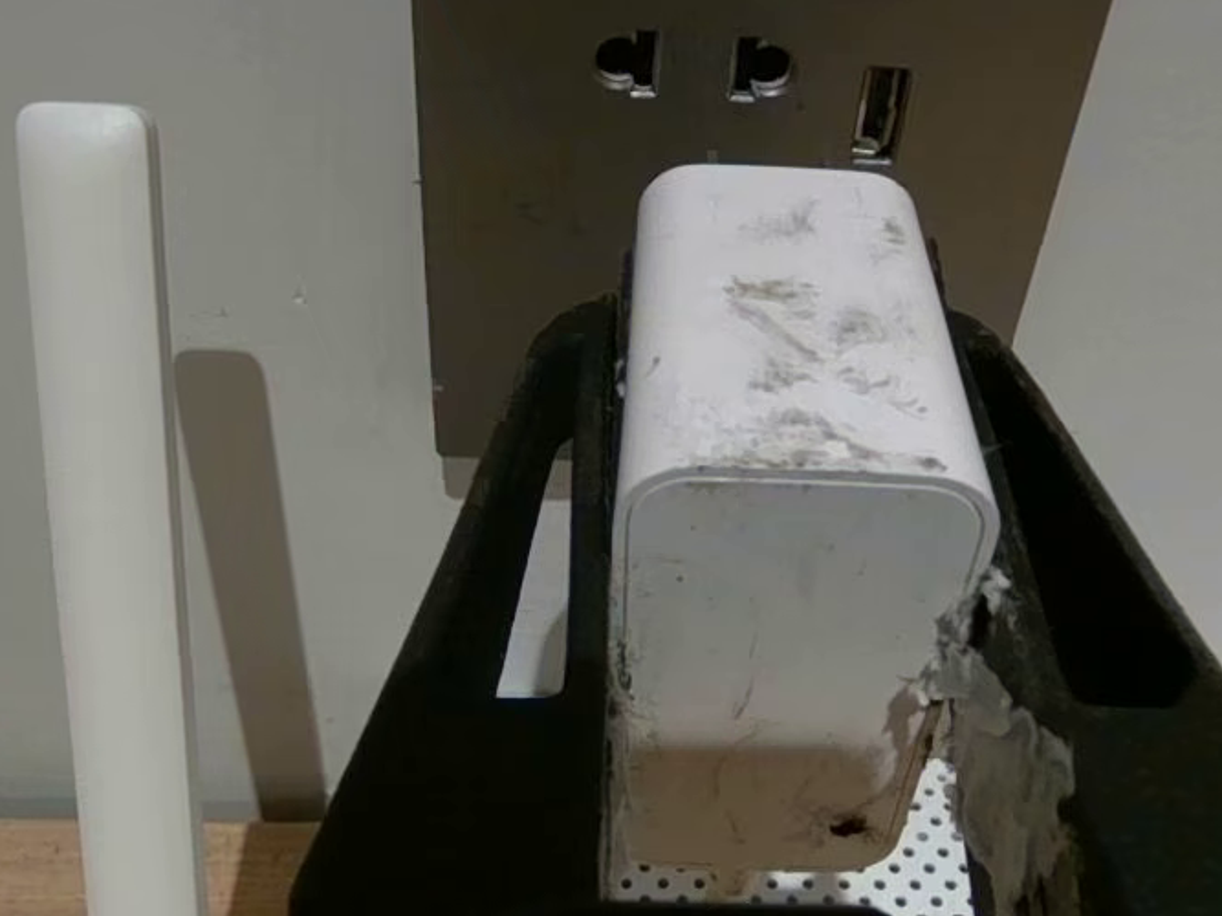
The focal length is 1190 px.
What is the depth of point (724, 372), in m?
0.10
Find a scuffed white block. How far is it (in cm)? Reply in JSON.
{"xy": [803, 508], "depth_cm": 9.3}
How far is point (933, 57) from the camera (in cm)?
14.9
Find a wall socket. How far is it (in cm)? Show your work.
Position in the image: (682, 13)
Endpoints: (420, 153), (1065, 153)
Size in the image = 1065 - 420 = 645 px
True size ≈ 8.4 cm
Depth = focal length · true size / size in the image = 1190 · 8.4 / 645 = 15.5 cm
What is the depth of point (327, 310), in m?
0.17
